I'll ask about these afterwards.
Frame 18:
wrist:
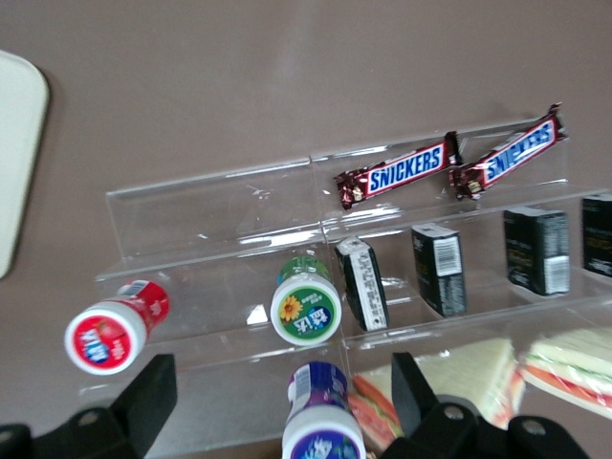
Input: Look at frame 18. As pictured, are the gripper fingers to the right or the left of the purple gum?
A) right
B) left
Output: B
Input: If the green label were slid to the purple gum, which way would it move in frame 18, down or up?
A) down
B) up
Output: A
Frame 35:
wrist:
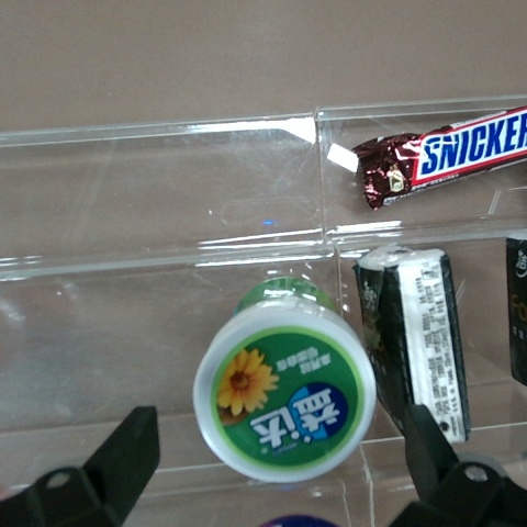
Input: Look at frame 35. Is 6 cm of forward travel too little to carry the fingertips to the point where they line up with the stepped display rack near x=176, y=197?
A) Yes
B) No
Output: A
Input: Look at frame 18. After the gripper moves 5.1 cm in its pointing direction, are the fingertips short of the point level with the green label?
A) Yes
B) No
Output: A
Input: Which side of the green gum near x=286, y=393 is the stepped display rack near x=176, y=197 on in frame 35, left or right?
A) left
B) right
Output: A
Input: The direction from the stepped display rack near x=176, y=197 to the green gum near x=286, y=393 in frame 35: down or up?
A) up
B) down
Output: B
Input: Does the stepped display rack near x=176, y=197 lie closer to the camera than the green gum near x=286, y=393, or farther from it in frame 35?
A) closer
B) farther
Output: B
